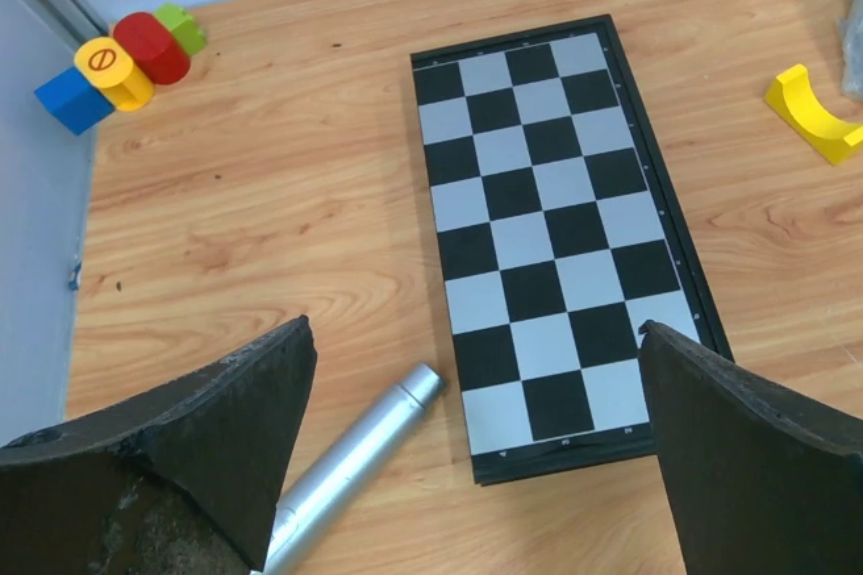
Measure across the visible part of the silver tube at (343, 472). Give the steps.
Physical span ≈ 3.0 cm
Endpoints: (323, 454), (361, 488)
Apparent span = √((361 - 323)² + (488 - 454)²) = 51 px
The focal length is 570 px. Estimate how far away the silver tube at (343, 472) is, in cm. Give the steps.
Depth = focal length · physical span / apparent span = 570 · 3.0 / 51 = 33.5 cm
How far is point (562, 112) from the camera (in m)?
0.405
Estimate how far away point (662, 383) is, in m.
0.131
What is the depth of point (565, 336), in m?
0.340
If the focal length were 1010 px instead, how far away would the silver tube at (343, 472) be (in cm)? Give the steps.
Depth = focal length · physical span / apparent span = 1010 · 3.0 / 51 = 59.4 cm
